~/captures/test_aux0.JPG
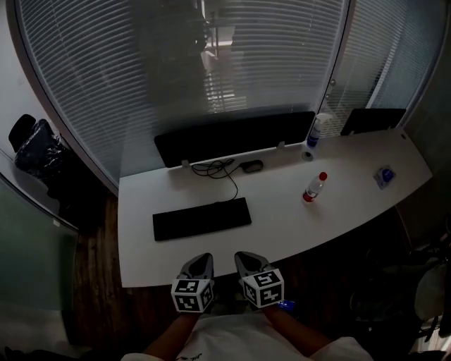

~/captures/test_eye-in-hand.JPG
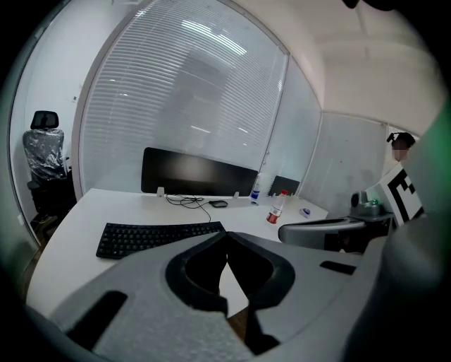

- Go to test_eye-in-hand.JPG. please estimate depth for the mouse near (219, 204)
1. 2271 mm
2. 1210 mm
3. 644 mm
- 3
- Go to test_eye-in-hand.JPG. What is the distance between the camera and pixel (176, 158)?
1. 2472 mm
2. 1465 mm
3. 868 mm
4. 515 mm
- 4
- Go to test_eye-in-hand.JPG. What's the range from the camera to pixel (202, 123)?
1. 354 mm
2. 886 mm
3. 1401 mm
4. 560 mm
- 4
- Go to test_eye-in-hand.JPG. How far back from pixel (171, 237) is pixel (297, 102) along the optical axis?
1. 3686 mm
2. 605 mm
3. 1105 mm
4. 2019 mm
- 2
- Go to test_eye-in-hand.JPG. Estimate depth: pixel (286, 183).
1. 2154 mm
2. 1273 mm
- 2
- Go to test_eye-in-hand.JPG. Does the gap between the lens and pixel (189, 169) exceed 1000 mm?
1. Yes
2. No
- 2
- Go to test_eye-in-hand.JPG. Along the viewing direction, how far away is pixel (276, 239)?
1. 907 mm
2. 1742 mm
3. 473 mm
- 3
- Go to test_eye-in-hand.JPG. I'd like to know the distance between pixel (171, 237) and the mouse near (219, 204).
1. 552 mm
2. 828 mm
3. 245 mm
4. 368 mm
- 4
